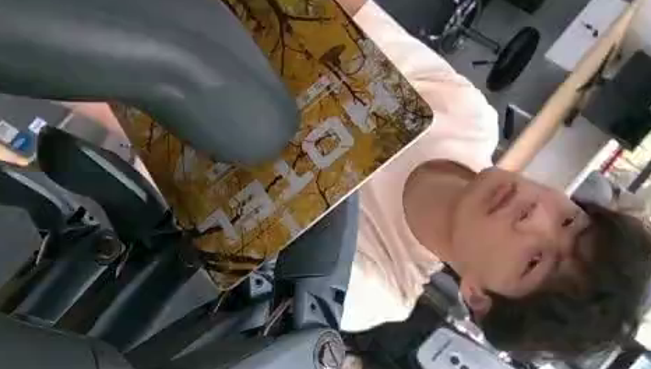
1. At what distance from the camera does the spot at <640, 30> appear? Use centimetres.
277.3 centimetres.
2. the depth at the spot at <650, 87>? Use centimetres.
281.0 centimetres.
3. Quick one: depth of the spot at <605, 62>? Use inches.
112.7 inches.
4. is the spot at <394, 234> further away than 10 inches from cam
Yes.
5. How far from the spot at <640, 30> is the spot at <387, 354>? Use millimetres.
1900 millimetres.
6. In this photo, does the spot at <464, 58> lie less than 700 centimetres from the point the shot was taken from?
Yes.
